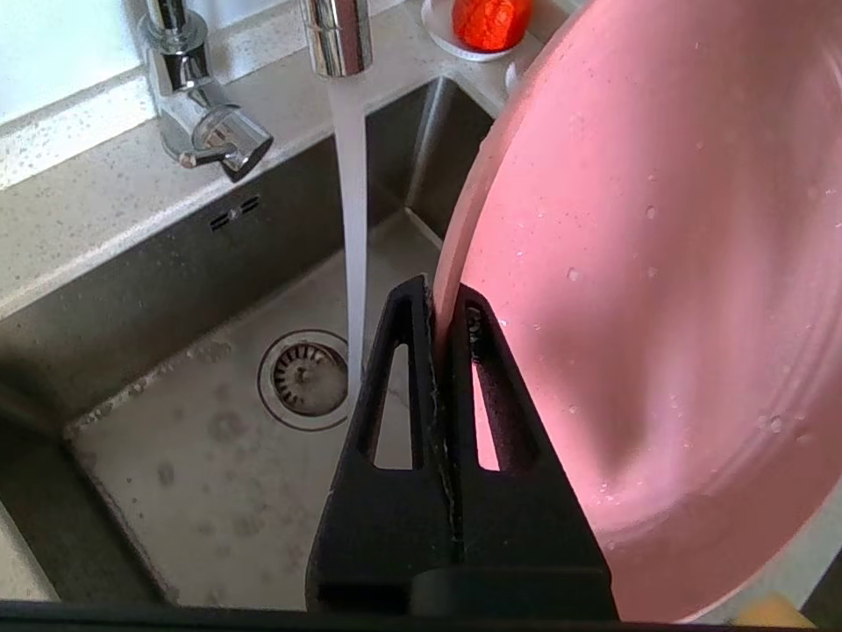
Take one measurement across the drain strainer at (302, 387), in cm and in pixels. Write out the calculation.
True size ≈ 11.3 cm
Endpoints: (302, 330), (302, 429)
Apparent size = 429 − 330 = 99 px
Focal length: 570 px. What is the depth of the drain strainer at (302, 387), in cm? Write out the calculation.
Distance from the camera = focal length × true size / apparent size = 570 × 11.3 / 99 = 65.1 cm
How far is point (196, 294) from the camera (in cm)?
56.2
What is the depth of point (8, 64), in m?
0.396
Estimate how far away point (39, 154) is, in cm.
44.5
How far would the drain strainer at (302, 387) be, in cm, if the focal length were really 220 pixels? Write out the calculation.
Distance from the camera = focal length × true size / apparent size = 220 × 11.3 / 99 = 25.1 cm
